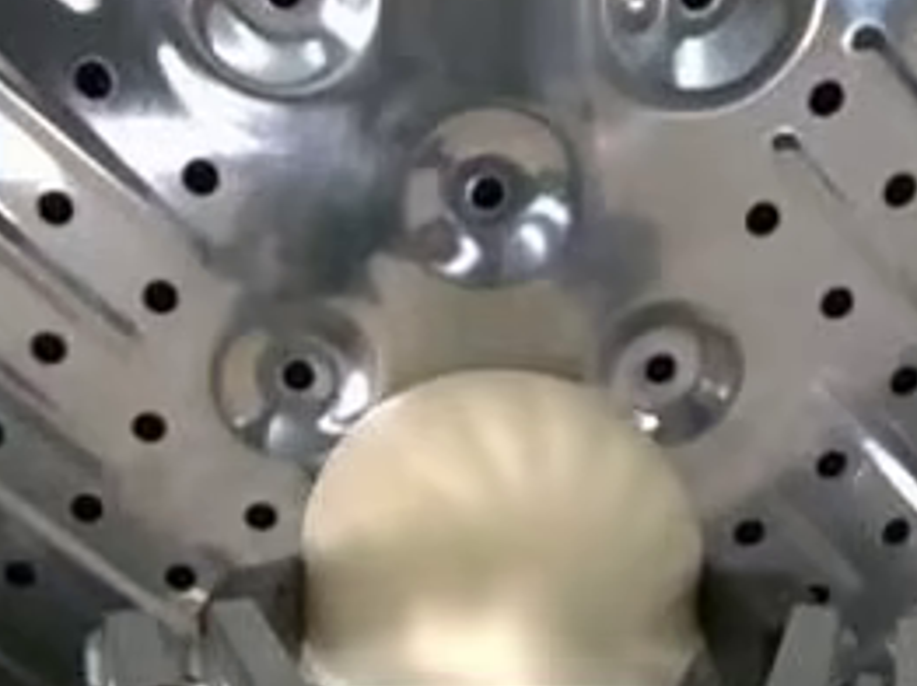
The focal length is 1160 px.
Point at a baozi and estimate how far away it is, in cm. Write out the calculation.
Pixel: (498, 537)
Edges: (302, 530), (701, 530)
Apparent size = 701 - 302 = 399 px
Actual size: about 8.3 cm
Depth = focal length * actual size / apparent size = 1160 * 8.3 / 399 = 24.1 cm
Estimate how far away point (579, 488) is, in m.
0.238
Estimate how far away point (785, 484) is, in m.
0.241
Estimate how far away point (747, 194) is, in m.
0.218
